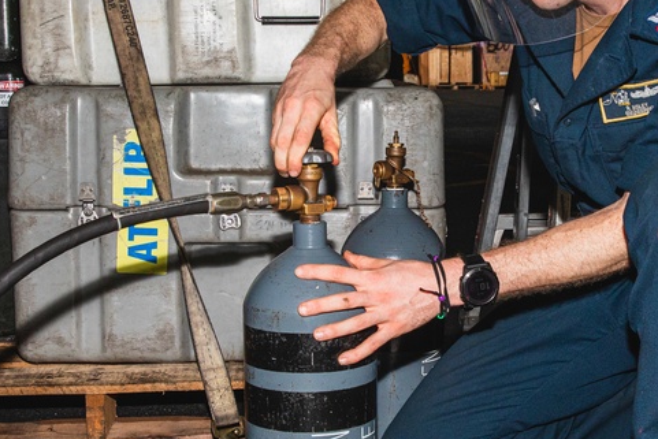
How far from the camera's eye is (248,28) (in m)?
2.69

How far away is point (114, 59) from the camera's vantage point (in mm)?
2704

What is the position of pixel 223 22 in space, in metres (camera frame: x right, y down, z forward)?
(-0.29, -0.55, 2.69)

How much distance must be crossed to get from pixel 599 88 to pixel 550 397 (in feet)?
2.21

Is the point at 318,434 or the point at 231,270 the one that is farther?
the point at 231,270

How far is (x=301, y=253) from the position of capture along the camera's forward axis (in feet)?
6.07

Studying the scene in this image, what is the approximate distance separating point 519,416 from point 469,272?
1.82 ft

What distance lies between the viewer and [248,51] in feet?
8.88

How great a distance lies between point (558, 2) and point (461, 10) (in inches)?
18.3

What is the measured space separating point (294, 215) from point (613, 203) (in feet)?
2.91

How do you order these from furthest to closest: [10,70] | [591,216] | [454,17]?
[10,70] → [454,17] → [591,216]

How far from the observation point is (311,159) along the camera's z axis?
6.14 ft

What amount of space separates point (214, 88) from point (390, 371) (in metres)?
0.90

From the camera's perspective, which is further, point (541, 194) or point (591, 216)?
point (541, 194)

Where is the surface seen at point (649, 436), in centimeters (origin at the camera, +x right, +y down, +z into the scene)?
(56, 38, 170)

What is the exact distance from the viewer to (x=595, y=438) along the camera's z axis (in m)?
2.21

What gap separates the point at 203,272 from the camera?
2.68 m

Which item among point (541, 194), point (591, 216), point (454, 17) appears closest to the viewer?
point (591, 216)

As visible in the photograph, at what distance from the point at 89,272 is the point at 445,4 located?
3.90 feet

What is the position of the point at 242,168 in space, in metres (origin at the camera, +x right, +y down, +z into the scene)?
(-0.23, -0.14, 2.63)

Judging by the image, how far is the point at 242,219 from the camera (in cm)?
265

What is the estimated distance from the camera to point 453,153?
8.52 meters

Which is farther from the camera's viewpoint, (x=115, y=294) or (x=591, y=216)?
(x=115, y=294)
